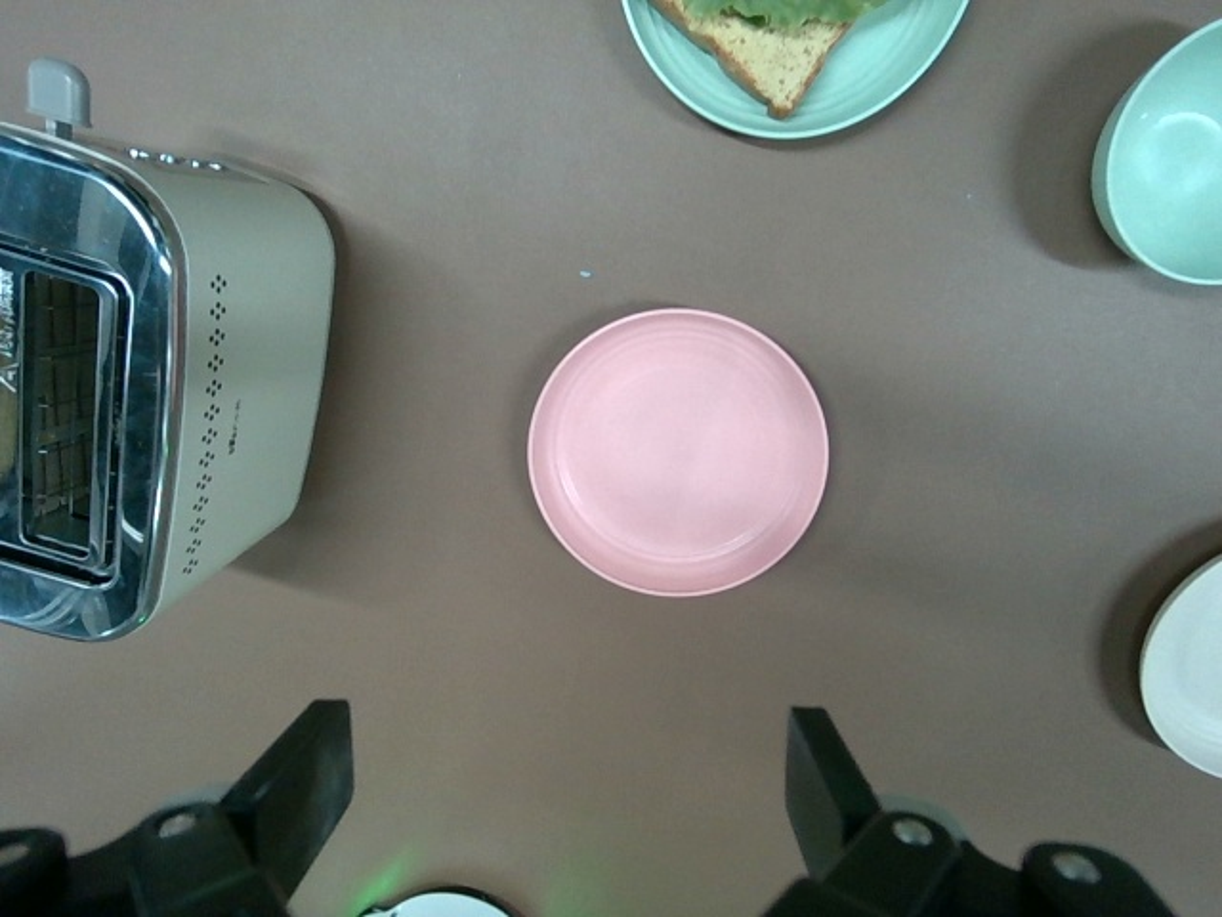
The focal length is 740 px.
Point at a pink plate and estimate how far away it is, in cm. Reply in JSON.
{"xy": [676, 447], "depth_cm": 51.2}
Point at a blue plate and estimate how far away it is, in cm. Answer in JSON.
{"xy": [898, 39], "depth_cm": 42.0}
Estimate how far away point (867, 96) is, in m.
0.428
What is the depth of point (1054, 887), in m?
0.093
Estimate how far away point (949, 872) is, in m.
0.098
